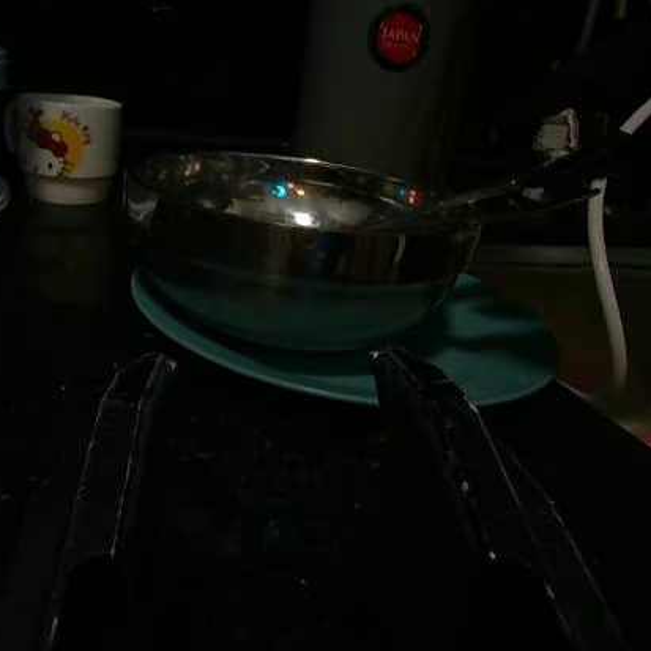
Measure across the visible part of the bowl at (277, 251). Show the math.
Actual size ≈ 14.3 cm
Opposite edges: (140, 236), (461, 272)
Size in the image = sqrt((461 - 140)^2 + (272 - 236)^2) = 323 px
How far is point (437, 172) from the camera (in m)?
0.582
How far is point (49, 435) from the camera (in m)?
0.234
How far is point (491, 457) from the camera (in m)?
0.078
